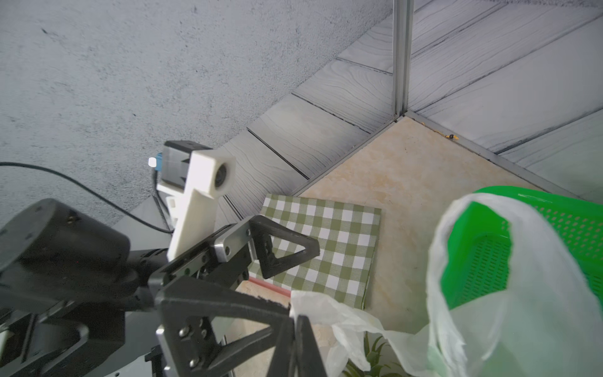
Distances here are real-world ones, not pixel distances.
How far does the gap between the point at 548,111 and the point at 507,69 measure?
9.5cm

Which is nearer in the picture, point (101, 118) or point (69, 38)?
point (69, 38)

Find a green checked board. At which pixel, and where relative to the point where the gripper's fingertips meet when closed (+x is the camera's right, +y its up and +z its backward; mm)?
(326, 235), offset (67, -26, -403)

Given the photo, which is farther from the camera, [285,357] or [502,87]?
[502,87]

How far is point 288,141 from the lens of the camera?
53.1 cm

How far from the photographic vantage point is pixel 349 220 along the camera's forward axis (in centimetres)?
49.1

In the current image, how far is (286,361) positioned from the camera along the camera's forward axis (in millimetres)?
67

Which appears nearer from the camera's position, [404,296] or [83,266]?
[83,266]

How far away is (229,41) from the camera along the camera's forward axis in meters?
0.36

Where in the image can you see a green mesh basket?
(489, 260)

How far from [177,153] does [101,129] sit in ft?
1.04

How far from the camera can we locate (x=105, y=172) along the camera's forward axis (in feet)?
1.30

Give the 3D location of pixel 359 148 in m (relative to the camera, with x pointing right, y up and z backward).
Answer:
(0.178, 0.139, -0.603)

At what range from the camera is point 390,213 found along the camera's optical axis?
1.572 ft

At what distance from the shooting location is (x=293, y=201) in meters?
0.56

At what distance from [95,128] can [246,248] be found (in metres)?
0.36

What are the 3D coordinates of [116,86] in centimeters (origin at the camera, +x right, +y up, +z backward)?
(-28.3, 16.7, -32.9)

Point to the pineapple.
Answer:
(375, 355)

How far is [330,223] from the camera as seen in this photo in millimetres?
506

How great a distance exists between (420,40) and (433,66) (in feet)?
0.21
